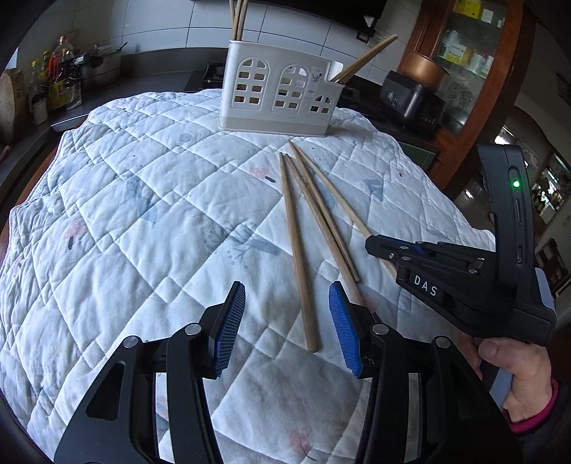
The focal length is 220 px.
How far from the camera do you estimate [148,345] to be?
67 mm

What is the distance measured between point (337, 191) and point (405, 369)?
221 mm

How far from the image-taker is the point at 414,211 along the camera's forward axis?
28.4cm

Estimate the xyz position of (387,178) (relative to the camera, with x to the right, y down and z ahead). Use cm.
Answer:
(16.2, -8.6, 32.8)

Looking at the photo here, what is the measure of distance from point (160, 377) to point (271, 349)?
0.242ft

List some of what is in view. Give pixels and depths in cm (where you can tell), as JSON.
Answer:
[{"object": "black appliance", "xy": [410, 99], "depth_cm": 72.3}, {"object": "white quilted cloth", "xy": [143, 213], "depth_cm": 16.7}, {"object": "white utensil holder", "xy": [280, 89], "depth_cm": 27.4}, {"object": "wooden cabinet", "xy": [463, 53]}]

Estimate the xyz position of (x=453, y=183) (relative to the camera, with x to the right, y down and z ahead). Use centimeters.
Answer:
(86.1, -24.9, 89.1)

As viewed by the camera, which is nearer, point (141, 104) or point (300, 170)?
point (300, 170)

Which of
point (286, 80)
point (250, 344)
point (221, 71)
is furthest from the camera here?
point (221, 71)

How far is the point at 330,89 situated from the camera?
0.297 m

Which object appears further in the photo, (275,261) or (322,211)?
(322,211)

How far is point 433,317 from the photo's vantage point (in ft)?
0.552

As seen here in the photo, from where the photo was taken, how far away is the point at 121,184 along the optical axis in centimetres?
18.2

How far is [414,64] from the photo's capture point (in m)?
0.652

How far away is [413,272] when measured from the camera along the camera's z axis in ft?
0.400

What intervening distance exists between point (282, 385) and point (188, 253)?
114 mm

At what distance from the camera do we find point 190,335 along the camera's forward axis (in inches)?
2.76

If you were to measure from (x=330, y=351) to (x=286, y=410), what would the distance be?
0.168ft
